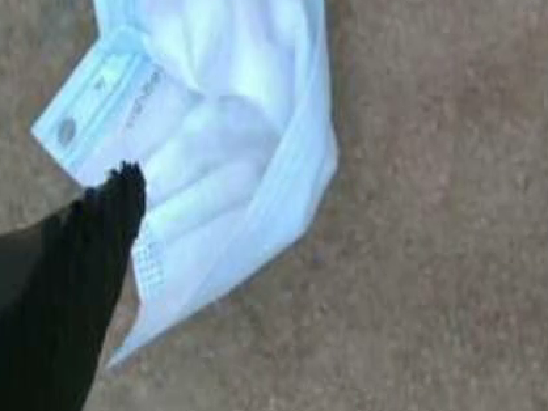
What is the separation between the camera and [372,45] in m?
0.22

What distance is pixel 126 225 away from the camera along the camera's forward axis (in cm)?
12.8

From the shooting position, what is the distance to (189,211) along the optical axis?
219 mm

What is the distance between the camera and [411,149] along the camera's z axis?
0.705 feet

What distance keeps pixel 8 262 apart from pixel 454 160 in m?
0.15

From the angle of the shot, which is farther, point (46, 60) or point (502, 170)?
point (46, 60)

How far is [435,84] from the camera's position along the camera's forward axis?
214 millimetres

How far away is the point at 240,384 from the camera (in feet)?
0.73

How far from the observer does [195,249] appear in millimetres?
217

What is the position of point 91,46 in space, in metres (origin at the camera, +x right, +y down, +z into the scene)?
(-0.066, -0.044, 0.243)

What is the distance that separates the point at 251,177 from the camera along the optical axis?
211mm

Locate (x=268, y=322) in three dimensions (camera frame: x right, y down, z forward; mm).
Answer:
(-1, 30, 223)

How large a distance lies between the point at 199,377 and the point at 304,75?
3.45 inches

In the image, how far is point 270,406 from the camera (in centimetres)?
22.0

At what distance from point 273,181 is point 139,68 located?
66 mm

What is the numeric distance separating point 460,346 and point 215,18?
11.5cm

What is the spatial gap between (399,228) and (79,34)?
129 mm

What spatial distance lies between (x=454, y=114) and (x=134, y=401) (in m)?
0.13

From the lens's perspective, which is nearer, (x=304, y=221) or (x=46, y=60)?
(x=304, y=221)

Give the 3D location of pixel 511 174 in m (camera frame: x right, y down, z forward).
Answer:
(0.080, -0.008, 0.206)
